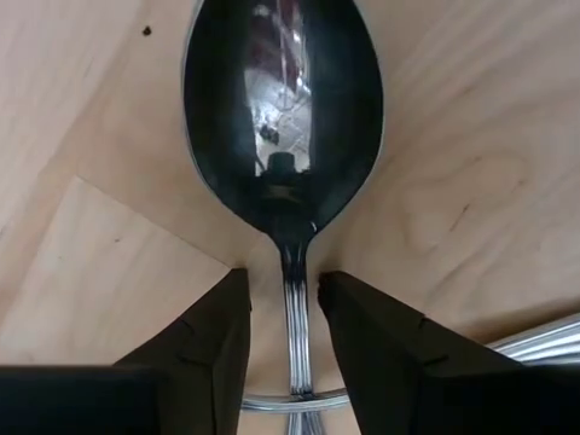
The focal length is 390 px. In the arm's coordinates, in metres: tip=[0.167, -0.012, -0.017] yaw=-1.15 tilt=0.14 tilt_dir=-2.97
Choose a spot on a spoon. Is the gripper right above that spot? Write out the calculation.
Spoon: pixel (284, 109)
Where the gripper would land: (289, 289)
Offset right in the picture ≈ -0.003 m
Offset up in the picture ≈ 0.050 m
Picture right, in the arm's axes = (cos(yaw), sin(yaw)) = (cos(-1.15), sin(-1.15)) = (0.408, -0.913)
Picture up, in the arm's axes = (-sin(yaw), cos(yaw)) = (0.913, 0.408)
Move = offset right × picture right + offset up × picture up = -0.003 × (0.408, -0.913) + 0.050 × (0.913, 0.408) = (0.044, 0.023) m
Goal = tip + move = (0.167, -0.012) + (0.044, 0.023) = (0.211, 0.011) m
Length of the move = √(0.044² + 0.023²) = 0.050 m
Lined up (within 0.02 m)? 0.050 ≥ 0.02, so no
